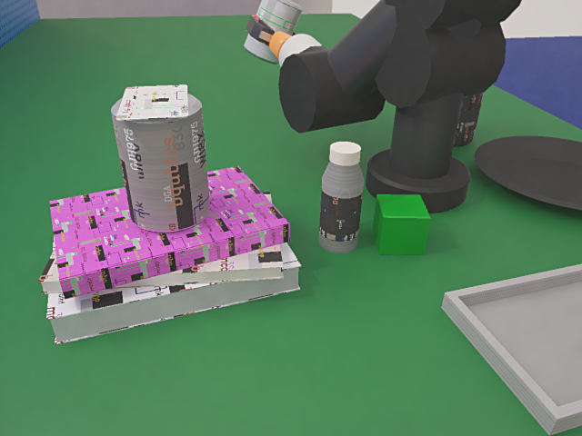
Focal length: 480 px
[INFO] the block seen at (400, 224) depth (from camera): 20 inches
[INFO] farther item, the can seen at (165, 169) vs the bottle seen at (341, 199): The bottle
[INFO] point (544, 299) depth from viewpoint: 18 inches
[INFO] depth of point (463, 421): 14 inches
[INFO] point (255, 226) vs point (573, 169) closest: Point (255, 226)
